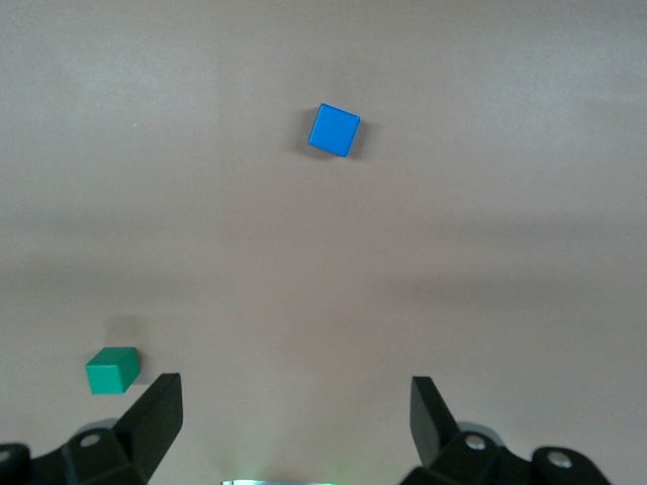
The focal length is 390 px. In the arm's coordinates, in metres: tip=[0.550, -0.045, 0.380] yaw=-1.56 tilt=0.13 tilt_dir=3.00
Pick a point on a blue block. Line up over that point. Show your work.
Blue block: at (334, 130)
Spot straight below the gripper: (320, 219)
Offset right in the picture ≈ 0.018 m
Offset up in the picture ≈ 0.116 m
Picture right, in the arm's axes = (cos(yaw), sin(yaw)) = (cos(-1.56), sin(-1.56)) = (0.011, -1.000)
Picture up, in the arm's axes = (-sin(yaw), cos(yaw)) = (1.000, 0.011)
Move = offset right × picture right + offset up × picture up = 0.018 × (0.011, -1.000) + 0.116 × (1.000, 0.011) = (0.116, -0.017) m
Goal = tip + move = (0.550, -0.045) + (0.116, -0.017) = (0.666, -0.062) m
Distance to move = √(0.116² + (-0.017)²) = 0.117 m
Lined up already (within 0.02 m)? 0.117 ≥ 0.02, so no
